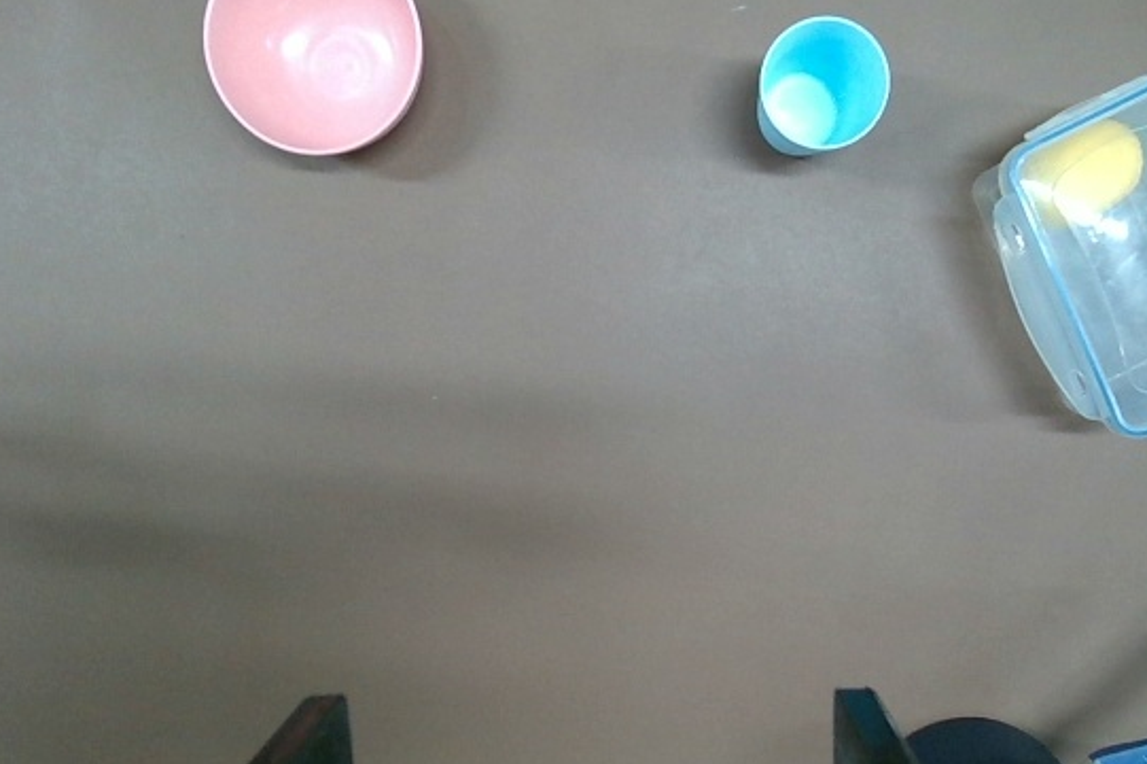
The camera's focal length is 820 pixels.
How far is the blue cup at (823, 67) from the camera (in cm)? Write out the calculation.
Actual size ≈ 8.6 cm
Edges: (823, 18), (823, 151)
Apparent size = 151 - 18 = 133 px
Distance from the camera = focal length * actual size / apparent size = 820 * 8.6 / 133 = 53.0 cm
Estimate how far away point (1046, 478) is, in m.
0.590
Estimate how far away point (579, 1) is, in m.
0.548
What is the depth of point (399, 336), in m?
0.573
